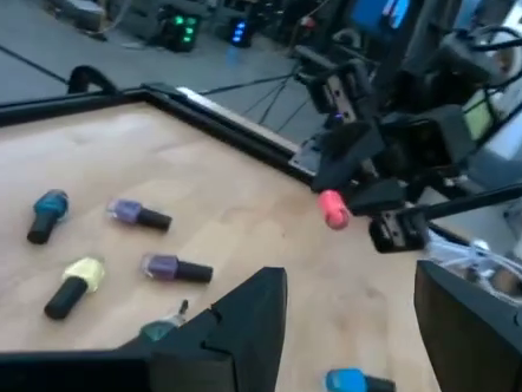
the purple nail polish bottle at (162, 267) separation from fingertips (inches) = 10.5
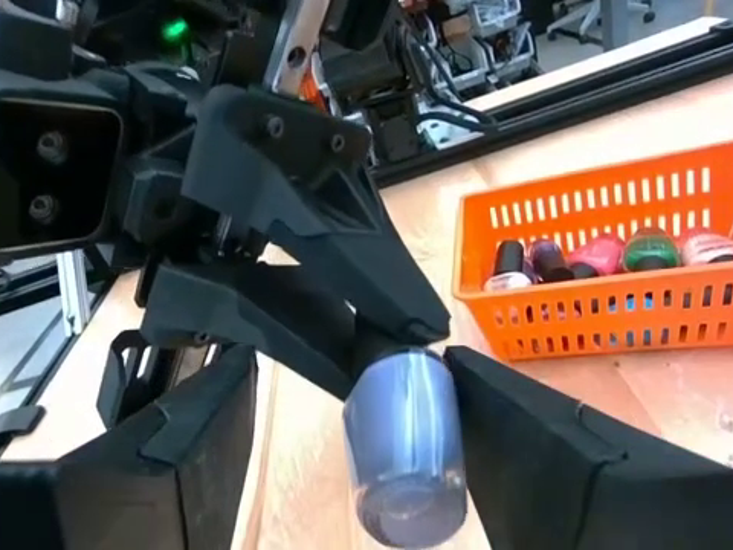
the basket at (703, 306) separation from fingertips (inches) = 7.7
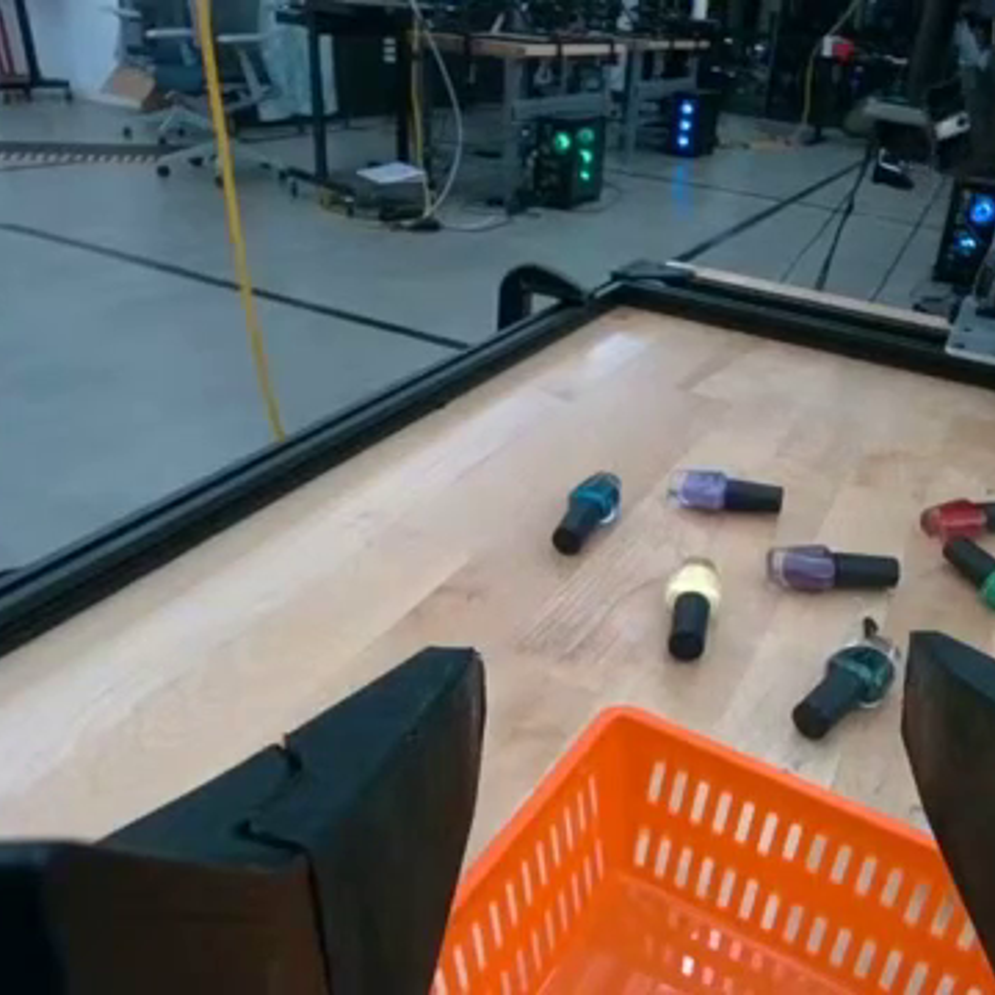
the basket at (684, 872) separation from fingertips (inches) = 7.4
